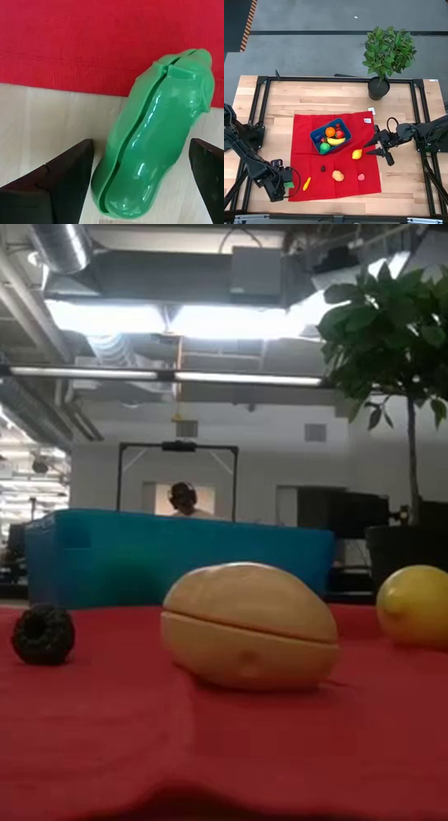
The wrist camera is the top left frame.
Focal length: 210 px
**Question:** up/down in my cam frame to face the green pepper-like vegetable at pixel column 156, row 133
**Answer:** The answer is up.

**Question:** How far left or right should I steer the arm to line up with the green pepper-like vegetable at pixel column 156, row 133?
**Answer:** Roughly 0.006 m right.

